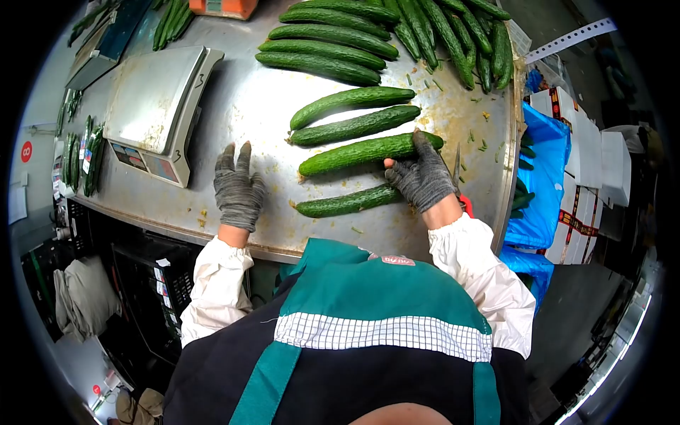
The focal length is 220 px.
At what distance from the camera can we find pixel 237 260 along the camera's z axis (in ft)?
0.963

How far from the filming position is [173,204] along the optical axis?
42.4 centimetres

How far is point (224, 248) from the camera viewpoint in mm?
294

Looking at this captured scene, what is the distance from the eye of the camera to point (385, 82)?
1.220ft

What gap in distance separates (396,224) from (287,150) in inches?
10.29

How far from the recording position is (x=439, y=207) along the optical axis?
11.09 inches

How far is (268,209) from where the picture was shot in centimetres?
42.3

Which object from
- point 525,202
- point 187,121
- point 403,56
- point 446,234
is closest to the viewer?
point 446,234

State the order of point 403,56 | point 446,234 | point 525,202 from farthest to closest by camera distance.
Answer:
1. point 525,202
2. point 403,56
3. point 446,234

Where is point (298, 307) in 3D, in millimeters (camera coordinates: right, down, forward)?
(-40, 89, 193)

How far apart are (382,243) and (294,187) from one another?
20.9 centimetres

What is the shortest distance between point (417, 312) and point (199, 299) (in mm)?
300

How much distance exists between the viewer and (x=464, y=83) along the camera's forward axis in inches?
14.25

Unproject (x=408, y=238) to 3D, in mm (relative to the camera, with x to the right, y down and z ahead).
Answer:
(140, 49, 432)

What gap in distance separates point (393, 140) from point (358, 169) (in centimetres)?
10.9

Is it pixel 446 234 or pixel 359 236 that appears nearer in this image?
pixel 446 234

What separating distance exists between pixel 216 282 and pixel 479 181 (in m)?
0.545

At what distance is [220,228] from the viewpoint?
0.304 m

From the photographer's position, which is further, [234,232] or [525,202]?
[525,202]

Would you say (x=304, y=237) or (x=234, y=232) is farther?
(x=304, y=237)

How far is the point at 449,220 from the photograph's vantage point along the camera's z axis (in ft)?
0.908

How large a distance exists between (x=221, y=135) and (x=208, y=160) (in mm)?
61

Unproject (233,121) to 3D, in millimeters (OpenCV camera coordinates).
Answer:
(-226, -196, 391)
